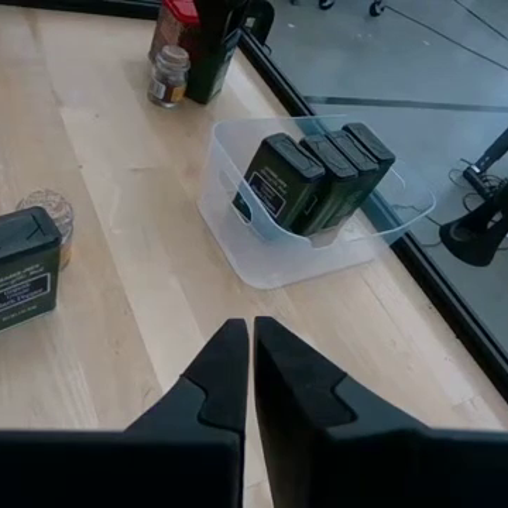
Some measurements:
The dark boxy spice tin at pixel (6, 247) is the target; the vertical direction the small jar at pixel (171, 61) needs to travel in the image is down.
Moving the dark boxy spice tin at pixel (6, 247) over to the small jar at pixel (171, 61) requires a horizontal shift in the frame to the right.
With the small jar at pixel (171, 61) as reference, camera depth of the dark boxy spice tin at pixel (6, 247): closer.
